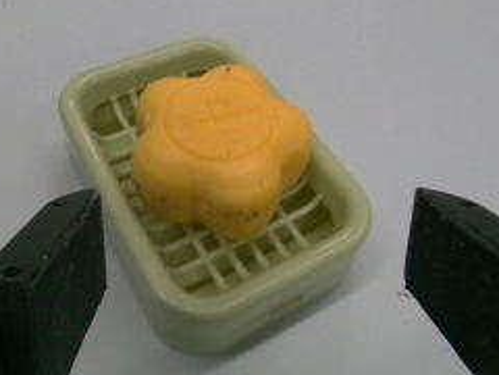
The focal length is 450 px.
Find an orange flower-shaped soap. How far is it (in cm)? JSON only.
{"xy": [221, 146], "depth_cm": 14.5}
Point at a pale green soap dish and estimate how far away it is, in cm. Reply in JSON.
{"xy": [225, 303], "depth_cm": 13.8}
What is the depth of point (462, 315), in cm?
8.1
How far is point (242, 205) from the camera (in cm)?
14.3
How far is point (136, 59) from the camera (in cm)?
19.9
